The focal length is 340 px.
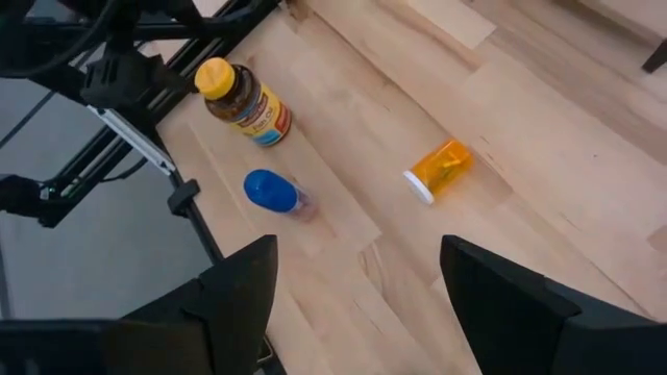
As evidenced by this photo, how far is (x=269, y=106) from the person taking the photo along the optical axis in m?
0.437

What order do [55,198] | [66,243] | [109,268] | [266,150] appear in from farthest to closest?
[66,243], [109,268], [55,198], [266,150]

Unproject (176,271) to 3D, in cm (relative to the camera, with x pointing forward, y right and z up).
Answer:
(162.4, -73.9, -39.3)

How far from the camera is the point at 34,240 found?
2124 mm

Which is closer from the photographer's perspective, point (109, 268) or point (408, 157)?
point (408, 157)

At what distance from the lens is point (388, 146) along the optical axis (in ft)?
1.412

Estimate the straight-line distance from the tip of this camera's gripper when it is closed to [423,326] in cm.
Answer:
29.7

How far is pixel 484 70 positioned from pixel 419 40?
0.098m

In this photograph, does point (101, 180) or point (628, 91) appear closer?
point (628, 91)

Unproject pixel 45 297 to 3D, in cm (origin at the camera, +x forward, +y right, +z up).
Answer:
(193.7, -164.5, -62.2)

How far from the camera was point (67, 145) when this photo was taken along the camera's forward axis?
2.134 metres

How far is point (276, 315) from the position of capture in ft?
1.400

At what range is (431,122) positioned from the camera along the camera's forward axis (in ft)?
1.370

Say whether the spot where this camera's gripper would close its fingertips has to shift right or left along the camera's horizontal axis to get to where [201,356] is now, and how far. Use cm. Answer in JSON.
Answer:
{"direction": "left", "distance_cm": 3.2}

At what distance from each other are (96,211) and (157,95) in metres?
1.757

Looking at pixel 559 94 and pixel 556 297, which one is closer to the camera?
pixel 556 297

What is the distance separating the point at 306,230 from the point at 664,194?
1.215ft

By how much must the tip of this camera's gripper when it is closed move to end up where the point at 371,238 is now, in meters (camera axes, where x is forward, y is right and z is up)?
(0.299, 0.039, -0.039)

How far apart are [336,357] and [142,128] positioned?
49.5 centimetres

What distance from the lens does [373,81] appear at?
0.463m

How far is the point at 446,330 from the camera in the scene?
1.156 feet

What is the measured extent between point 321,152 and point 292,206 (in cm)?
11.1

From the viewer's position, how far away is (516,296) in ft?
0.229

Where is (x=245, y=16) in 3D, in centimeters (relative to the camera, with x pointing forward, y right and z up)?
(55.8, -14.0, 28.8)

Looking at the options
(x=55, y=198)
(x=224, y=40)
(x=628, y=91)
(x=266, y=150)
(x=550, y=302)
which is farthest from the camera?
(x=55, y=198)

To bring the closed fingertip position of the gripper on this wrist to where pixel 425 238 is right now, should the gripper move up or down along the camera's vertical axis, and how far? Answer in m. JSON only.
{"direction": "down", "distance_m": 0.036}

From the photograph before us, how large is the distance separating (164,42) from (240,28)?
0.629ft
